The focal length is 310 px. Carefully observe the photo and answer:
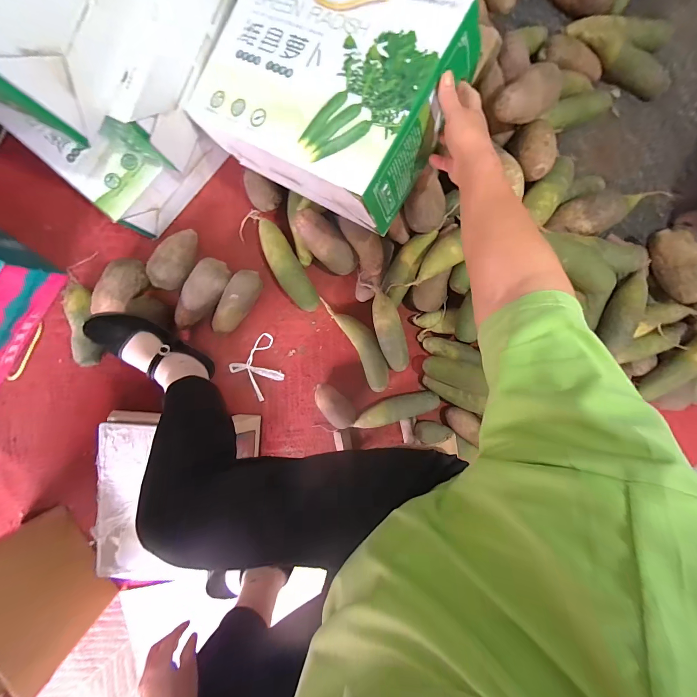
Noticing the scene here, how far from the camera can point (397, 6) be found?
399 millimetres

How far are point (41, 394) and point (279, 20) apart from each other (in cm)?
89.3

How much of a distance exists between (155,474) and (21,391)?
2.052 ft

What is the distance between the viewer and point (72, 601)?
0.666 meters

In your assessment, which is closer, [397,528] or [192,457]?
[397,528]

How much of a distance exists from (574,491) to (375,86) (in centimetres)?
48.7

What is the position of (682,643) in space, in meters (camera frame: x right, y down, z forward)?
(0.131, 0.116, 0.122)

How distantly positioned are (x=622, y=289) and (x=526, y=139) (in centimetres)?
34.3

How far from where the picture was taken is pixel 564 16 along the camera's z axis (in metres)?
0.662

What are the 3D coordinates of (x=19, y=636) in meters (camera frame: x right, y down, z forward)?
(-0.634, 0.554, 0.597)

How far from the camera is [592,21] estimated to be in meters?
0.639

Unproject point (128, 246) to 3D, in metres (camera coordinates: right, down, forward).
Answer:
(-0.511, -0.237, 0.723)

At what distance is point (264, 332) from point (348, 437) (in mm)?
320

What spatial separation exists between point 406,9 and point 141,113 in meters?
0.384

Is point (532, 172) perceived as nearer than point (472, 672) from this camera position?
No

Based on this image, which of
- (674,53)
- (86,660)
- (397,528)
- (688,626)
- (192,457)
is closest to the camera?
(688,626)

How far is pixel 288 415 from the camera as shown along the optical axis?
2.441 feet

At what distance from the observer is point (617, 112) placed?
69.5cm

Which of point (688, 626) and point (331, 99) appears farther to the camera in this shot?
point (331, 99)

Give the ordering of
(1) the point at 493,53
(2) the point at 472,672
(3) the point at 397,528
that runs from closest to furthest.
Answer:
(2) the point at 472,672 → (3) the point at 397,528 → (1) the point at 493,53

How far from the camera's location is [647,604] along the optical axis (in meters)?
0.132

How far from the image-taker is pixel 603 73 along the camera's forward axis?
0.664 meters

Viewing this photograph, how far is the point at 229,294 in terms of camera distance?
25.63 inches
